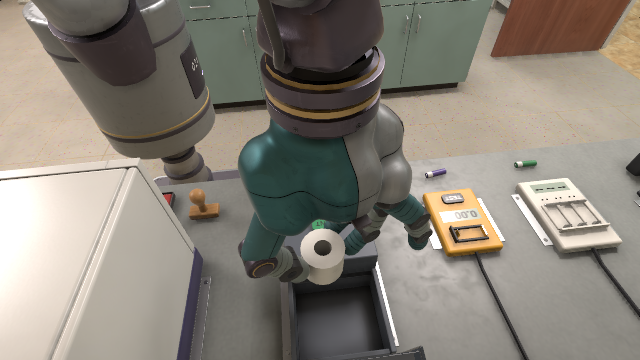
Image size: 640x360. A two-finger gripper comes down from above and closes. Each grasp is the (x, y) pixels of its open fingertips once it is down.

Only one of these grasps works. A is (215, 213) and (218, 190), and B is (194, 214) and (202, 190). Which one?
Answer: B

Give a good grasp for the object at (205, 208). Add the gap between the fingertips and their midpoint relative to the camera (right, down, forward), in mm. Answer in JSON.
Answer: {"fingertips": [[182, 205], [217, 199]], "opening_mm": 72, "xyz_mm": [-248, 46, 661]}

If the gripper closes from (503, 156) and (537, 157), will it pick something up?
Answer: No

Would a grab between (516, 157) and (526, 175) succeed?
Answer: Yes

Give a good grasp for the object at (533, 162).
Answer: [[509, 166], [543, 165]]

